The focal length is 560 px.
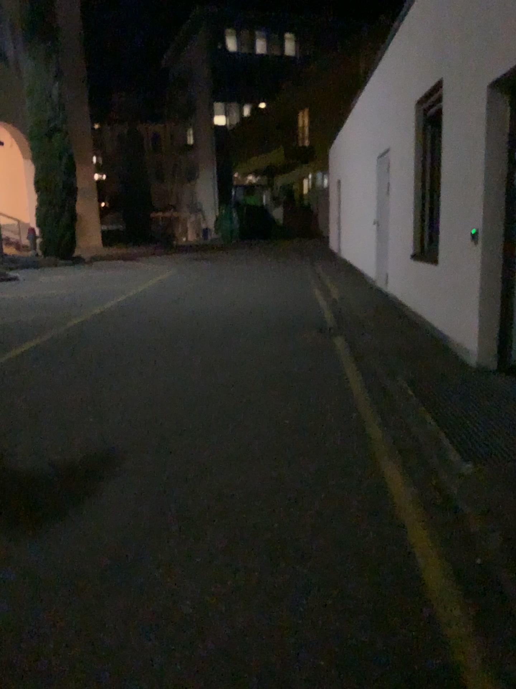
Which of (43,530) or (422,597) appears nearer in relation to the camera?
(422,597)

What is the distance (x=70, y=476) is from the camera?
118 inches

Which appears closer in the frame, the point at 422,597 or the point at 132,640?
the point at 132,640

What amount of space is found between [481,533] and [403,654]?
792 millimetres

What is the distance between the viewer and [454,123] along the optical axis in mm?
4633

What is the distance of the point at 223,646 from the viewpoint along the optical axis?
1.81 m

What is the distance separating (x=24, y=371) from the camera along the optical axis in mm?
4836

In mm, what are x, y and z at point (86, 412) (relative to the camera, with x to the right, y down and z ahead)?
(-1194, 522, 3938)

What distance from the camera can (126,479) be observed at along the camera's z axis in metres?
2.96

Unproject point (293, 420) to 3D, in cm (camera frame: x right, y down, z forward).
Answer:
(24, 55, 374)

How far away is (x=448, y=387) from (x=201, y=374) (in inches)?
77.4

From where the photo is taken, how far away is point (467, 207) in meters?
4.45

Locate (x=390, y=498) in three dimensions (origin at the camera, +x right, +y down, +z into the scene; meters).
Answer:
(0.64, 0.77, 2.71)

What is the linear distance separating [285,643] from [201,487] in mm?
1138

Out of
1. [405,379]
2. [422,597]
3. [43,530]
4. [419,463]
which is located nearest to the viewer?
[422,597]

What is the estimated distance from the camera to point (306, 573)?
2186 mm

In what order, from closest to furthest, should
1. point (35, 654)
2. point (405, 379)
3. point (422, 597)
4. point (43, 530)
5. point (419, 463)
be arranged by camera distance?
point (35, 654)
point (422, 597)
point (43, 530)
point (419, 463)
point (405, 379)

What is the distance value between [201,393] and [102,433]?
929mm

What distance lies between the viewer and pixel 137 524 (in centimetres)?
253

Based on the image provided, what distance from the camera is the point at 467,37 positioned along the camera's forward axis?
436 cm

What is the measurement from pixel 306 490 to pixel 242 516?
41 cm

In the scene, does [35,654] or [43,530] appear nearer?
[35,654]

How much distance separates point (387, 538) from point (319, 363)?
8.42 feet
